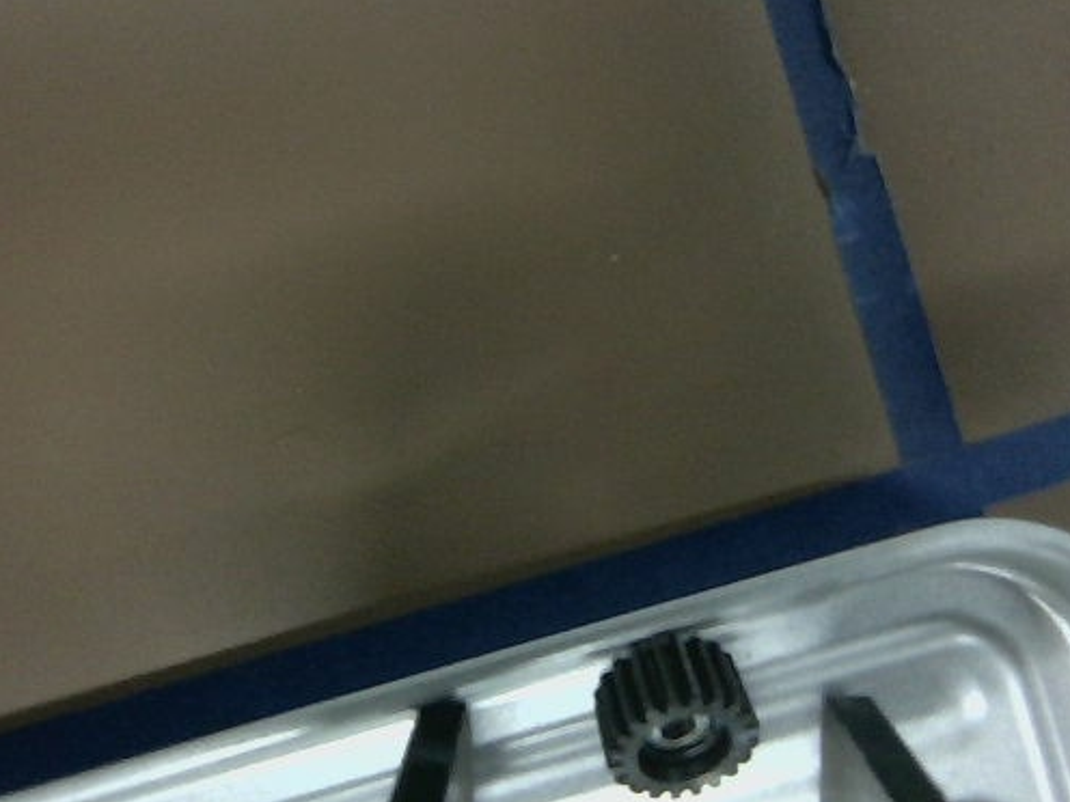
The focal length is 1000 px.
Does the small dark bearing gear fit in 10 mm of space side to side? Yes or no?
=> No
camera to the small dark bearing gear distance pls
[mm]
=> The image puts the small dark bearing gear at a depth of 135 mm.
